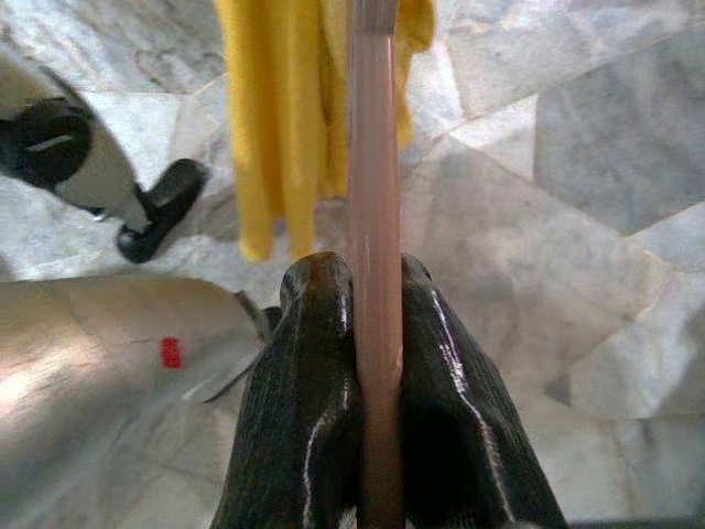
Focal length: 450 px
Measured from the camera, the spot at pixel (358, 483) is 61 millimetres away.
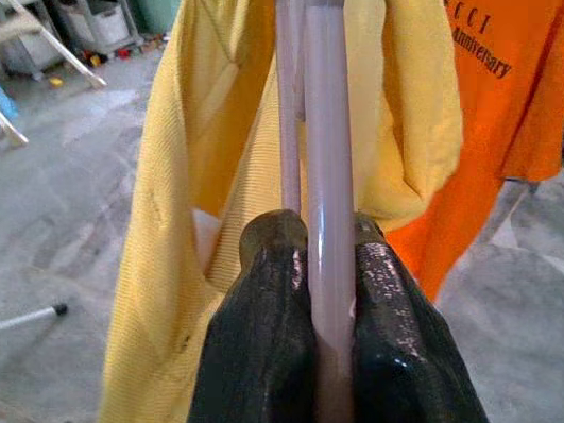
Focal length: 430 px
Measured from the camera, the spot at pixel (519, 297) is 969 millimetres away.
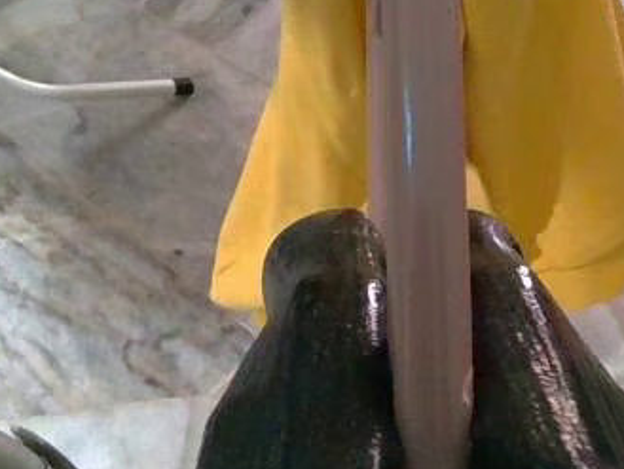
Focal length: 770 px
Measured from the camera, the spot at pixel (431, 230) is 67 millimetres away.
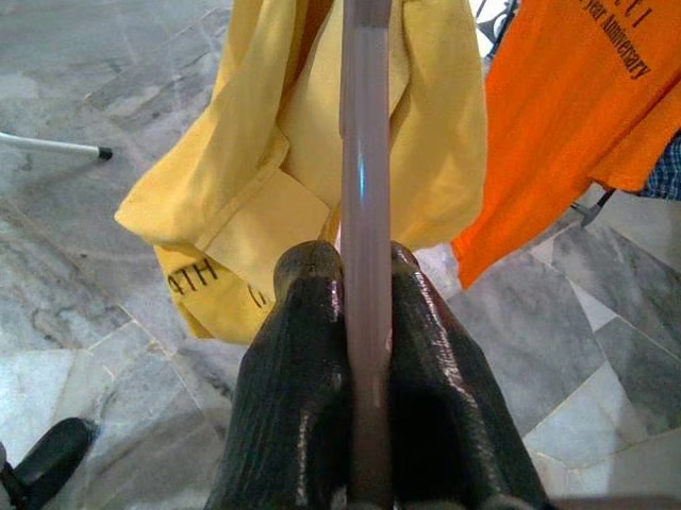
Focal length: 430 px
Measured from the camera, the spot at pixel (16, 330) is 752 millimetres away.
